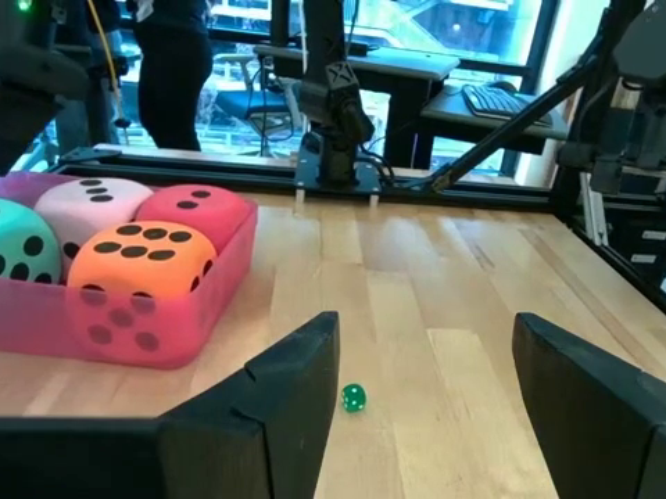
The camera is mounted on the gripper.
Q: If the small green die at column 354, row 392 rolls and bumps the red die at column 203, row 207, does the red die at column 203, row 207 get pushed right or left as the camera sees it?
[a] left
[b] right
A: a
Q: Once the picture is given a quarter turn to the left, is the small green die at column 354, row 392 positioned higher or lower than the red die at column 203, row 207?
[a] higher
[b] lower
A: a
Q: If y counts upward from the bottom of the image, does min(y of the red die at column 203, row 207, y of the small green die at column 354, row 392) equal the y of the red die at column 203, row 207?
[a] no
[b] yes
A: a
